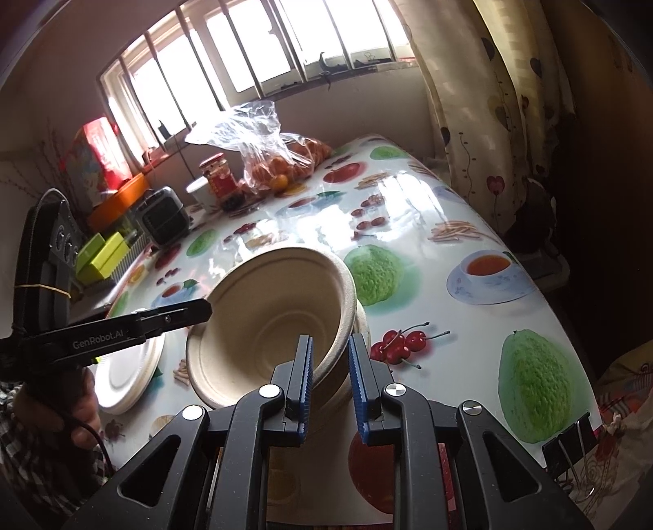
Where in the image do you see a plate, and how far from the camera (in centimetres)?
x=126, y=374, 26.7cm

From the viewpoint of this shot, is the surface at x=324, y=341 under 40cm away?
Yes

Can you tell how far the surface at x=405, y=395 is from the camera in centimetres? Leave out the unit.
7.5

